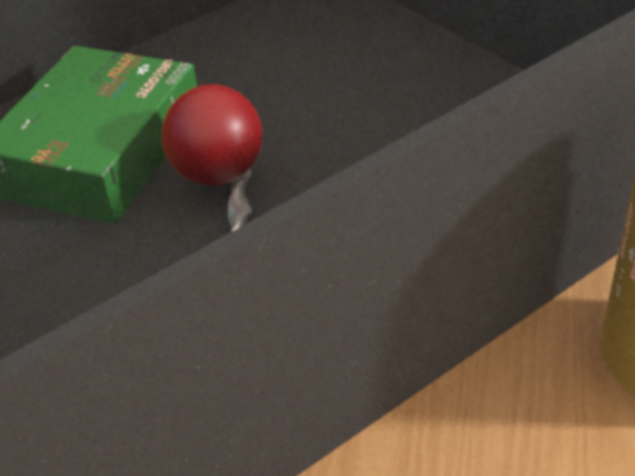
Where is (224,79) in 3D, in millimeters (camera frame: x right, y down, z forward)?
(-52, -88, 541)

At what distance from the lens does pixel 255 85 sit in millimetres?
535

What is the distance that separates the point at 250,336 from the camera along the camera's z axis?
29.3 centimetres

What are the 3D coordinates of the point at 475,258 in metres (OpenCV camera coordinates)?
(0.056, 0.007, 0.353)

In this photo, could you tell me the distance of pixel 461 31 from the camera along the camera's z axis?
55.6 centimetres

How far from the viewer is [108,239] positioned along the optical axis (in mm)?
449

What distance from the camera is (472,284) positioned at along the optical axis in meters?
0.362

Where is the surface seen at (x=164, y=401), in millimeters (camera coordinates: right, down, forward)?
(-44, 47, 283)

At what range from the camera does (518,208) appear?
35.4cm

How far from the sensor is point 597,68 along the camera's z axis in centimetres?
33.8

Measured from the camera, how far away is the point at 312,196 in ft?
0.927

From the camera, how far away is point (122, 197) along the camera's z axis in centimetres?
45.6
